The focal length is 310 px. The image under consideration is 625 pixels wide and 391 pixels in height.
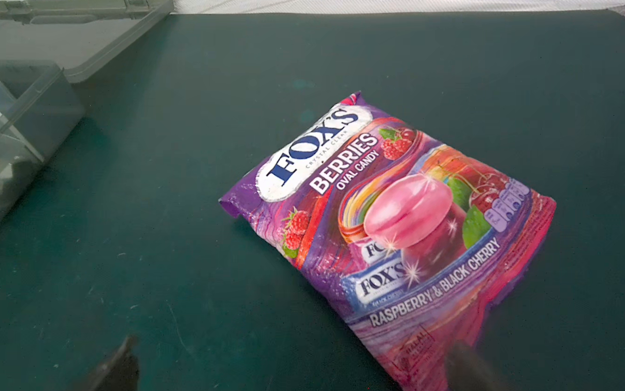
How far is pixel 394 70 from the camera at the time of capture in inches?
11.76

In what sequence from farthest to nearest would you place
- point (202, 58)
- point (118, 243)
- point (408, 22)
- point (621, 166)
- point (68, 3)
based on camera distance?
point (68, 3) > point (408, 22) > point (202, 58) > point (621, 166) > point (118, 243)

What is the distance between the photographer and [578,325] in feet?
0.558

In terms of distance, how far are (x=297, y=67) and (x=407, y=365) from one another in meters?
0.255

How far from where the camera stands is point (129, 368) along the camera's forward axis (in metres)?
0.089

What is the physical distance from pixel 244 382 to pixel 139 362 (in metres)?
0.057

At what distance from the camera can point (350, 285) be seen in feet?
0.522

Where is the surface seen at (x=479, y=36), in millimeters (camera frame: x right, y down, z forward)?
(166, -150, 326)

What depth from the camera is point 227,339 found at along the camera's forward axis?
0.167 metres

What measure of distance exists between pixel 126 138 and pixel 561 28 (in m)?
0.427

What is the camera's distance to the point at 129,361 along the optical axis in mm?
90

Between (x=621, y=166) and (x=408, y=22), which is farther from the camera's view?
(x=408, y=22)

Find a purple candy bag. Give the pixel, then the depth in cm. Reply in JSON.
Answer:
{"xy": [386, 227], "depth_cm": 16.8}

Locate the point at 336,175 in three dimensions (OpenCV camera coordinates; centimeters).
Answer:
(1.4, -1.2, 18.8)

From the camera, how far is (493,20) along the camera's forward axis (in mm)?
342

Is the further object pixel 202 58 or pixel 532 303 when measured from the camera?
pixel 202 58

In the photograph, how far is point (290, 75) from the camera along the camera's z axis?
0.300 m

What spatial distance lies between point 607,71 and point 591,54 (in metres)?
0.026
